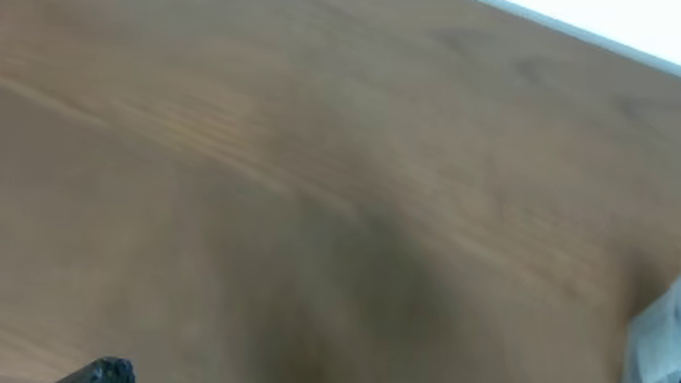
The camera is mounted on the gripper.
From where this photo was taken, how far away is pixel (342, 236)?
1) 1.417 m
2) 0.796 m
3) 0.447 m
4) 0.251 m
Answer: 3
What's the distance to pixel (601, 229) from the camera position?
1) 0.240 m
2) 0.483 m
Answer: 2
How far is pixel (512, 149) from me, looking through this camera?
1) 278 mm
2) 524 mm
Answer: 2
